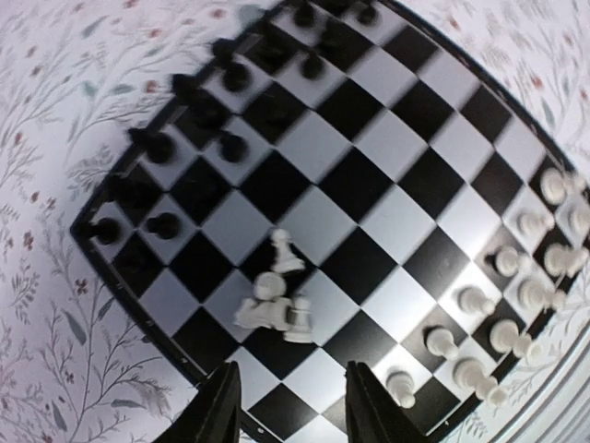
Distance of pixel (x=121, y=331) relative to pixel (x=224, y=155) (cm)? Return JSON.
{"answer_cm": 14.7}
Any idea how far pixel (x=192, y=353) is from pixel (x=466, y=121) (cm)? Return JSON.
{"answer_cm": 21.8}
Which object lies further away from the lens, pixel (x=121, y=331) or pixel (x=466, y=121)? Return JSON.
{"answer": "pixel (x=121, y=331)"}
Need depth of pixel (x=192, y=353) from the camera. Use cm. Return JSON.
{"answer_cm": 17.2}
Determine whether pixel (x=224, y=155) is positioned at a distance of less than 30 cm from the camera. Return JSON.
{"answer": true}
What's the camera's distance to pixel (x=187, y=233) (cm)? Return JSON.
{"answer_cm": 17.7}
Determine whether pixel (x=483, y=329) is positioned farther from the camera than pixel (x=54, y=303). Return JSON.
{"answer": false}
